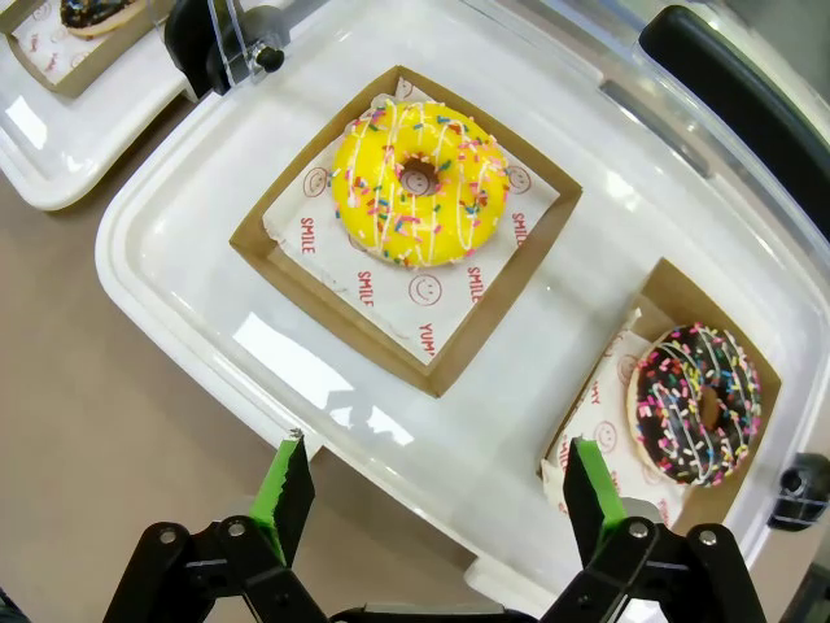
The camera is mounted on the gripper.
Teleop here, how wide is the yellow donut at pixel (433, 227) so I can set the jaws?
A: 197 millimeters
B: 426 millimeters
C: 42 millimeters
D: 91 millimeters
Answer: D
